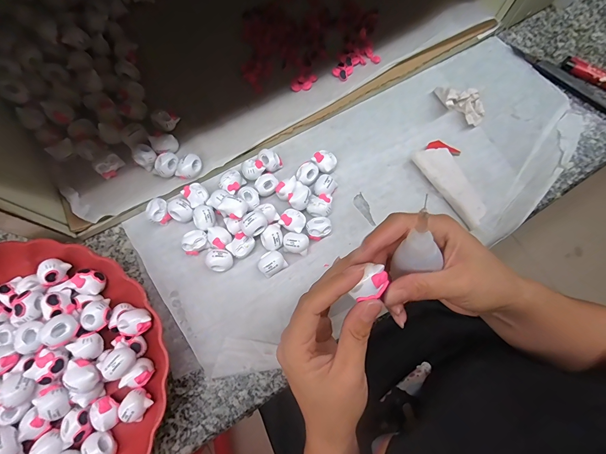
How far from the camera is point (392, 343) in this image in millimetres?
335

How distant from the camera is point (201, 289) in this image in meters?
0.30

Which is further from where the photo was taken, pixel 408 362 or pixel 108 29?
pixel 108 29

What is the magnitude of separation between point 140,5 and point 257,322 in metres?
0.41

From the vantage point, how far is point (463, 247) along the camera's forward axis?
20.2cm

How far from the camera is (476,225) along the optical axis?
0.32m

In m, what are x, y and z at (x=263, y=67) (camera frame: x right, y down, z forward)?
(-0.046, -0.189, 0.360)

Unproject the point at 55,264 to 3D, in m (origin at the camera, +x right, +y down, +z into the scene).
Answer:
(-0.222, 0.034, 0.274)

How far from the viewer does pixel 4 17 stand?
0.31 metres

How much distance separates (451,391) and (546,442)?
0.07 meters

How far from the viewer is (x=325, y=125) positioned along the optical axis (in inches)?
14.05

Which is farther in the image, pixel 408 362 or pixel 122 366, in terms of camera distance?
pixel 408 362

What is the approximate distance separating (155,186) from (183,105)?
0.10 metres

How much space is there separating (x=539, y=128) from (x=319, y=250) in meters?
0.31

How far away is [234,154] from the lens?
0.33m

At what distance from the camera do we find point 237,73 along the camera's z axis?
356mm

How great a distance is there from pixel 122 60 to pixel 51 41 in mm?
63

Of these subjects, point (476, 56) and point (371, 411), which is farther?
point (476, 56)

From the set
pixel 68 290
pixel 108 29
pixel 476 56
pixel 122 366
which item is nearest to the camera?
pixel 122 366

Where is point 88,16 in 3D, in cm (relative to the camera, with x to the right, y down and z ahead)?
(-23.9, -23.5, 34.0)

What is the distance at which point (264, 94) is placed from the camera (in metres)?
0.35

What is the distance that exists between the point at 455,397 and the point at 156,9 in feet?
1.74

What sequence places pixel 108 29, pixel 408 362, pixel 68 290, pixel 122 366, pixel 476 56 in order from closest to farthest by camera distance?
pixel 122 366
pixel 68 290
pixel 408 362
pixel 108 29
pixel 476 56
